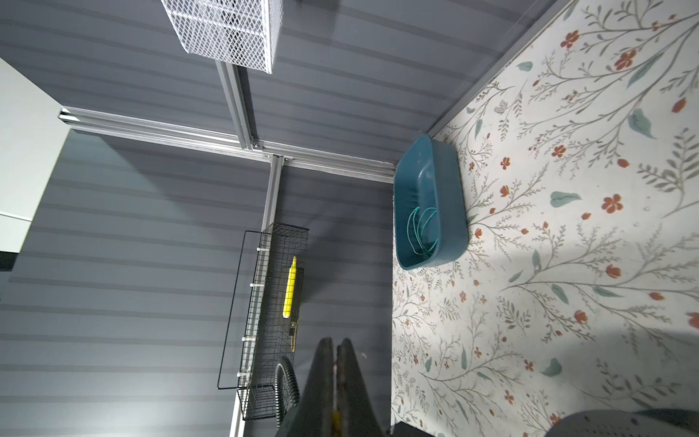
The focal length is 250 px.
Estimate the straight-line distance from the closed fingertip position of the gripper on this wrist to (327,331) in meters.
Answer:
0.65

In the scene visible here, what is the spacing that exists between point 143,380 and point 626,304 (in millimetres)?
848

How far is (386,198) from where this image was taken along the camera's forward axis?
2.688ft

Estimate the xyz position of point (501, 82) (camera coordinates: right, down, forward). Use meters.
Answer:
(0.261, -0.194, 0.387)

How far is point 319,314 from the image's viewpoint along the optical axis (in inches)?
27.20

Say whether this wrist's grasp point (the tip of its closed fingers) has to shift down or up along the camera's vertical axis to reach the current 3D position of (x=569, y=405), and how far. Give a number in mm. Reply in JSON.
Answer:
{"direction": "down", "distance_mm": 134}

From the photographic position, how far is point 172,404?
1.892 feet

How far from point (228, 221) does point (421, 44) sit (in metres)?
0.60

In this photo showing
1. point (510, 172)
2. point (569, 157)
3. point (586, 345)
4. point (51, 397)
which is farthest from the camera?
point (51, 397)

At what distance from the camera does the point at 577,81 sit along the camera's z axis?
11.00 inches

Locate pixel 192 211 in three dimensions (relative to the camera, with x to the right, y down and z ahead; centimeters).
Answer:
(-40.0, -0.5, 68.3)

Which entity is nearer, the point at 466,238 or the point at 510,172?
the point at 510,172

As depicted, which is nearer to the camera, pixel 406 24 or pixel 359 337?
pixel 406 24

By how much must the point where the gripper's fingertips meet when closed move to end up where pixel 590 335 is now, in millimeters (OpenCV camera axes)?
(252, 63, 147)

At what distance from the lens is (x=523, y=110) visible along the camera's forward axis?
1.128ft

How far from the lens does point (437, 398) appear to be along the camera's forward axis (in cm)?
44.9

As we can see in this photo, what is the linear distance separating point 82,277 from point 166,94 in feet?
1.53

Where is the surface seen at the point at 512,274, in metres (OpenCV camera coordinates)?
(0.239, 0.078, 0.332)

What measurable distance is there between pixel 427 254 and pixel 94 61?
0.78 metres

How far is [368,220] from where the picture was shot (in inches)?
30.97

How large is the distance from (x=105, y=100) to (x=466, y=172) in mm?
857

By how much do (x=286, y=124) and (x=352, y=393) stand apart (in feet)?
2.17

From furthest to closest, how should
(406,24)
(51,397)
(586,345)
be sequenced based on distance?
(51,397) → (406,24) → (586,345)

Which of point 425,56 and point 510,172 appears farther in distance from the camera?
point 425,56

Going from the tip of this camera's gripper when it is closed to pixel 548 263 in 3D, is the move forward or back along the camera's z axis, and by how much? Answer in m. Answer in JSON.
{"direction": "forward", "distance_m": 0.193}

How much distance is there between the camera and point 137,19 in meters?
0.41

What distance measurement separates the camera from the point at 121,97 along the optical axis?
0.60m
